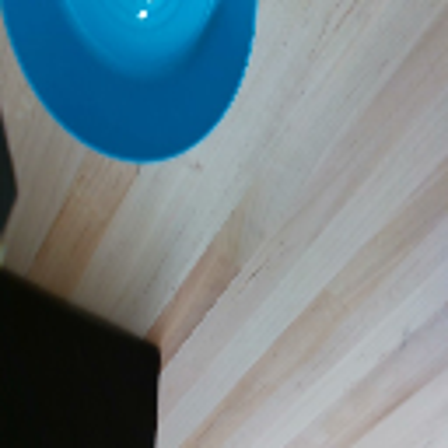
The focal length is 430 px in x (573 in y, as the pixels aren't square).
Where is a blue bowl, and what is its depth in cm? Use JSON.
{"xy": [138, 82], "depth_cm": 25.0}
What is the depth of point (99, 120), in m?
0.232
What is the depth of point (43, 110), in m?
0.267
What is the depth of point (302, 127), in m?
0.281
